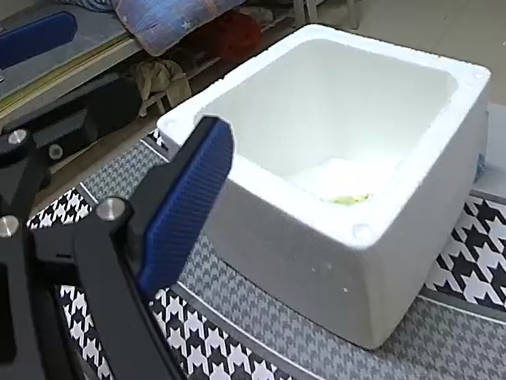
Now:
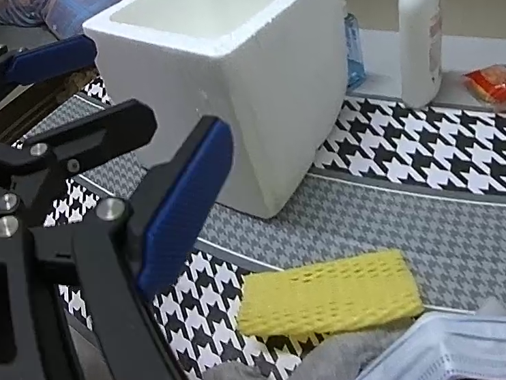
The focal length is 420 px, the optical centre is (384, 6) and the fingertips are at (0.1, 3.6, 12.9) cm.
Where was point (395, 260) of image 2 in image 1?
out of view
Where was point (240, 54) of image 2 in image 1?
[385, 239]
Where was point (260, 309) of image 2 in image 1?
out of view
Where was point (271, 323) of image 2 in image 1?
out of view
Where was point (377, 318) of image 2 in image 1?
out of view
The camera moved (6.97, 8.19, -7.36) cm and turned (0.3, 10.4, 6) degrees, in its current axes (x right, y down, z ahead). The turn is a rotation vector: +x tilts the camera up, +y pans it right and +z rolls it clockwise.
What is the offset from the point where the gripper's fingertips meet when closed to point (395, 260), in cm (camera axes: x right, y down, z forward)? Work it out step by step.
In image 1: out of view, so can't triangulate
Depth ≈ 24.6 cm
Right of the camera ≈ 0.8 cm
Down from the camera ≈ 17.1 cm
From the fingertips = (right, down, depth) - fingertips = (0.8, 17.1, 24.6) - (0.1, 3.6, 12.9) = (0.7, 13.5, 11.7) cm
Between the fingers? no
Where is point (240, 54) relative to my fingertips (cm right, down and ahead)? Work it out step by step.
In image 1: (385, 239)
Lens distortion: too large to triangulate
Depth ≈ 25.0 cm
Right of the camera ≈ -9.0 cm
Down from the camera ≈ 3.0 cm
From the fingertips = (right, down, depth) - fingertips = (-9.0, 3.0, 25.0) - (0.1, 3.6, 12.9) = (-9.1, -0.6, 12.1) cm
Between the fingers? no
